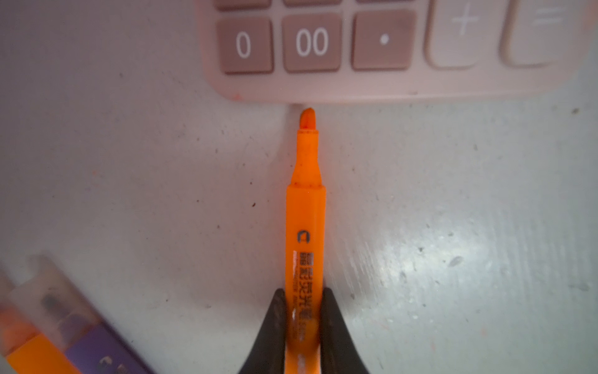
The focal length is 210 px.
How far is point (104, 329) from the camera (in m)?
0.11
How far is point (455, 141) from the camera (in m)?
0.08
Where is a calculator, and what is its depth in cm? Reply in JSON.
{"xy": [285, 51], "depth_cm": 6.6}
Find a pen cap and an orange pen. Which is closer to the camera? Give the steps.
Pen cap: pixel (65, 316), depth ≈ 11.0 cm
Orange pen: pixel (306, 191), depth ≈ 7.5 cm
Depths: 7.5 < 11.0
Closer to the camera: orange pen
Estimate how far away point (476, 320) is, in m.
0.09
